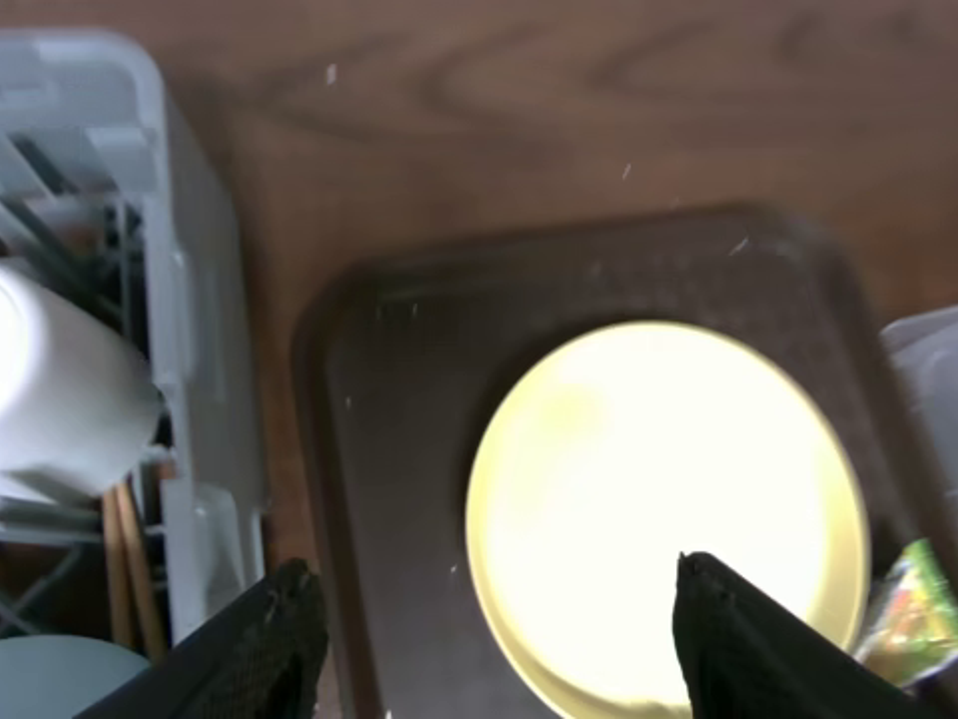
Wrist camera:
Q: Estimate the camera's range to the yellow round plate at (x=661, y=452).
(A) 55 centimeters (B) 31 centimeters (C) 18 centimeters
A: (B)
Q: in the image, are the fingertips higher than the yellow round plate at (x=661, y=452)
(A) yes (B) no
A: (B)
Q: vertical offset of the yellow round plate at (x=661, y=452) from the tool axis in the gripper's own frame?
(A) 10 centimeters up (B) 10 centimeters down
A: (B)
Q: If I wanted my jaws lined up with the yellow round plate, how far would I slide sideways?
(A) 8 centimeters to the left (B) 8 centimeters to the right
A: (B)
